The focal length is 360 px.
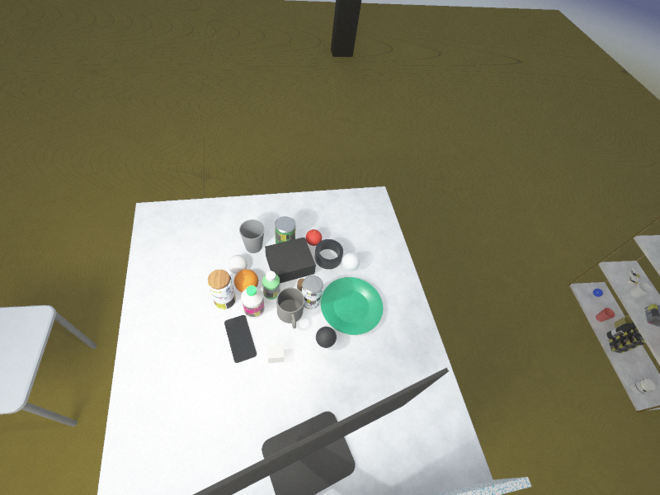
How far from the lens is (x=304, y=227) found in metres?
1.431

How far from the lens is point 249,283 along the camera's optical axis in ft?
3.920

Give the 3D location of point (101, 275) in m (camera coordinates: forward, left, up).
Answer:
(2.199, 1.384, -0.167)

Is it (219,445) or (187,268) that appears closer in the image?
(219,445)

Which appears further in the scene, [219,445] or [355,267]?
[355,267]

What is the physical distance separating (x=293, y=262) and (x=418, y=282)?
0.468 meters

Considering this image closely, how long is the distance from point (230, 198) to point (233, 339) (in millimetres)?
598

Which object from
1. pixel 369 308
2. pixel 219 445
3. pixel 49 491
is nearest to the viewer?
pixel 219 445

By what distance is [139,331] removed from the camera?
44.62 inches

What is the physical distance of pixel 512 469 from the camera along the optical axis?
1.843 metres

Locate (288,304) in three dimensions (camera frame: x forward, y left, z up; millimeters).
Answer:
(1233, 141, -194)

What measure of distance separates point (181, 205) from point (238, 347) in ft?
2.080

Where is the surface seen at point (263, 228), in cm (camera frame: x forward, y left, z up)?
(127.8, 23.3, 6.5)

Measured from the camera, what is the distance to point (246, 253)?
133.4 centimetres

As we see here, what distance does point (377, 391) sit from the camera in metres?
1.107

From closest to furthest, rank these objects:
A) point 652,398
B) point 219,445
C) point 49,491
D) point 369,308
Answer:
point 219,445 < point 369,308 < point 49,491 < point 652,398

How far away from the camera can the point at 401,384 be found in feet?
3.700

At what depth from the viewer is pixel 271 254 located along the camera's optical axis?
1.268m

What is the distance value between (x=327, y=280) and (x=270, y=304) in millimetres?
221

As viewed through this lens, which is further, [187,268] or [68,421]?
[68,421]

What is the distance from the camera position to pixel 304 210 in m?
1.478

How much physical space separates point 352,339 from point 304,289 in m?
0.233

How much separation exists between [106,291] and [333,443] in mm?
1772
